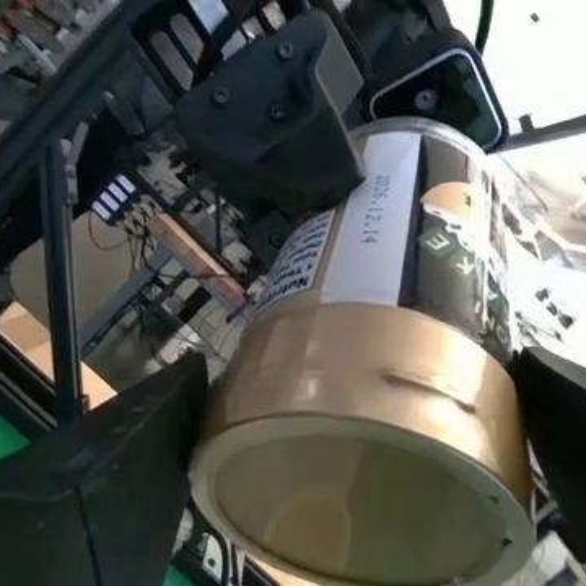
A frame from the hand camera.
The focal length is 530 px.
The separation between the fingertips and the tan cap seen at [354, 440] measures 2.9 centimetres.
